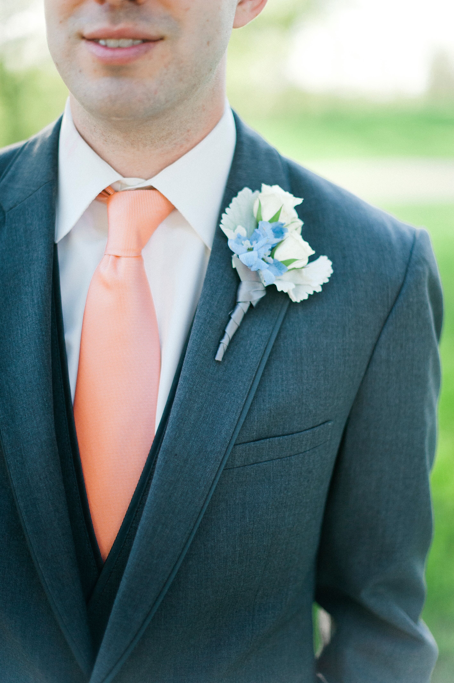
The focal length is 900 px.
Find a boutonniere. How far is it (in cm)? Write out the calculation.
Position in the image: (269, 251)
Edges: (221, 359), (270, 187)
Span in the image = sqrt((270 - 221)^2 + (359 - 187)^2) = 179 px
True span: about 11.3 cm
Distance = focal length * true span / span in the image = 900 * 11.3 / 179 = 56.8 cm
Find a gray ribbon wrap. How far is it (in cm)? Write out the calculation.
Position in the image: (243, 302)
Edges: (221, 360), (252, 271)
Span in the image = sqrt((252 - 221)^2 + (360 - 271)^2) = 94 px
True span: about 5.9 cm
Distance = focal length * true span / span in the image = 900 * 5.9 / 94 = 56.5 cm
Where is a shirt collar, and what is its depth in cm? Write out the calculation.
Position in the image: (173, 181)
Edges: (59, 179), (227, 175)
Span in the image = sqrt((227 - 59)^2 + (179 - 175)^2) = 168 px
True span: about 10.9 cm
Distance = focal length * true span / span in the image = 900 * 10.9 / 168 = 58.4 cm
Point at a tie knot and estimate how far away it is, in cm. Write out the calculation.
Position in the image: (133, 218)
Edges: (109, 254), (153, 189)
Span in the image = sqrt((153 - 109)^2 + (254 - 189)^2) = 78 px
True span: about 5.0 cm
Distance = focal length * true span / span in the image = 900 * 5.0 / 78 = 57.7 cm
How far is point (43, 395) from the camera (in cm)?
53.9
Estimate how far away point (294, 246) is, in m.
0.572
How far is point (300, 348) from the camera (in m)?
0.566
